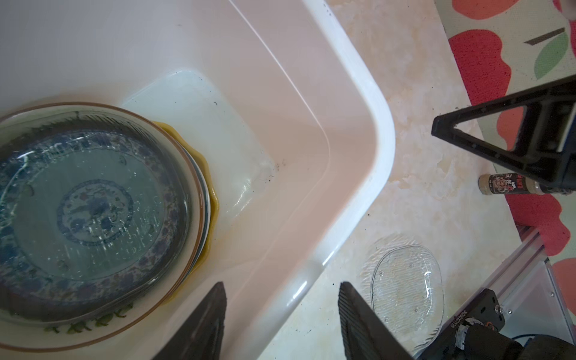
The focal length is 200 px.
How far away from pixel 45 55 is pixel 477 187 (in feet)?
2.095

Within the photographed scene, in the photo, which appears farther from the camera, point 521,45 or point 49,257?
point 521,45

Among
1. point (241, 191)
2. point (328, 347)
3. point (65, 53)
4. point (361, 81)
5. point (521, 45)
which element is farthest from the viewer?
point (521, 45)

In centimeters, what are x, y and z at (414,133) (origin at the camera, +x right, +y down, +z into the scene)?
(24.0, -7.5, 37.0)

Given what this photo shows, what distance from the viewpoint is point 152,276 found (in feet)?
0.579

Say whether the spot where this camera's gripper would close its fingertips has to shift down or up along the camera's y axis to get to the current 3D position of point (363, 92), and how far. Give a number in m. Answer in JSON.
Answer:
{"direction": "up", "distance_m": 0.099}

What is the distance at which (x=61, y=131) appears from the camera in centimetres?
16.7

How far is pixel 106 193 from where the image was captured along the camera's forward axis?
180 millimetres

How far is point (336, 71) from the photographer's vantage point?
12.9 centimetres

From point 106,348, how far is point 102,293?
39 millimetres

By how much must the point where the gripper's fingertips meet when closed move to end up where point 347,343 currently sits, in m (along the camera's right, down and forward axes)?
(0.027, 0.016, -0.009)

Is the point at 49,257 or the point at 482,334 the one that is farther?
the point at 482,334

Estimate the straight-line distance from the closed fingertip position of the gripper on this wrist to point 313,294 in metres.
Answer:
0.218

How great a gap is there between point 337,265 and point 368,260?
0.185 ft

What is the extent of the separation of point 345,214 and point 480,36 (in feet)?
1.924

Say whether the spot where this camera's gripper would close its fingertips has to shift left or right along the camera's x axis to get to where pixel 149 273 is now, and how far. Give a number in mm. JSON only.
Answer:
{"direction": "left", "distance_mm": 119}

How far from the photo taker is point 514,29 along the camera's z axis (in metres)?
0.388

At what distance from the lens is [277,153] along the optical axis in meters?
0.266

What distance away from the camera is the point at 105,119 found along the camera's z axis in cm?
17.4

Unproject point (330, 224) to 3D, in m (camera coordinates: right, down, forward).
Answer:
(0.025, 0.024, 0.107)

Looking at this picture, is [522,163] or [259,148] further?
[259,148]

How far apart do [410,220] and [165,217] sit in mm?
368

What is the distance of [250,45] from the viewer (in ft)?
0.560

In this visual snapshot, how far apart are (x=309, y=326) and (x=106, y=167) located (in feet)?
0.967

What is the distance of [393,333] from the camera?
12.44 inches

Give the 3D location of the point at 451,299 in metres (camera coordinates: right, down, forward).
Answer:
(0.299, 0.206, 0.360)

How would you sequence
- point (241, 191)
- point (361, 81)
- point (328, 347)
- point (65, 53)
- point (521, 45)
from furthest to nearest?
point (521, 45) → point (328, 347) → point (241, 191) → point (65, 53) → point (361, 81)
